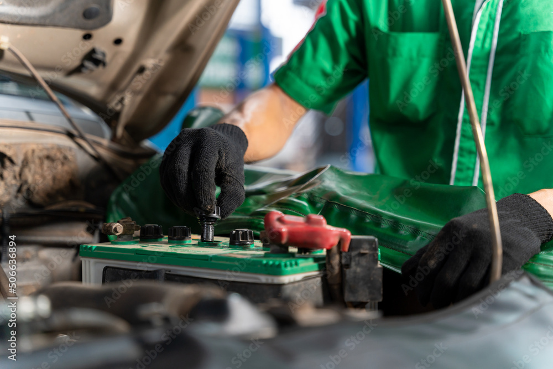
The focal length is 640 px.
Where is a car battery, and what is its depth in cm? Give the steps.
Position in the image: (223, 258)
Endpoints: (81, 256), (347, 249)
Size in pixels = √((347 - 81)² + (256 - 249)²) = 266 px
True size ≈ 26.7 cm
Distance from the camera = focal length · true size / size in pixels = 640 · 26.7 / 266 = 64.2 cm
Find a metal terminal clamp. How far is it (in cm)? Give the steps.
Position in the image: (121, 229)
Endpoints: (102, 229), (139, 228)
Size in pixels = √((139 - 102)² + (229 - 228)²) = 37 px
True size ≈ 4.5 cm
Distance from the camera = focal length · true size / size in pixels = 640 · 4.5 / 37 = 77.8 cm
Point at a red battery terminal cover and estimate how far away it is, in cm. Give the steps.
Position in the image: (304, 231)
Endpoints: (265, 224), (350, 239)
Size in pixels = √((350 - 265)² + (239 - 224)²) = 86 px
True size ≈ 8.4 cm
Distance from the camera = focal length · true size / size in pixels = 640 · 8.4 / 86 = 62.5 cm
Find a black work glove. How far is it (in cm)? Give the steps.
Position in the image: (205, 169)
Endpoints: (180, 207), (234, 125)
Size in pixels = √((234 - 180)² + (207 - 125)²) = 98 px
True size ≈ 12.6 cm
Distance from the camera = focal length · true size / size in pixels = 640 · 12.6 / 98 = 82.3 cm
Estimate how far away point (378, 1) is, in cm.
116.1
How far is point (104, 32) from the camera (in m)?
0.98
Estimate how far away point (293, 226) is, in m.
0.62
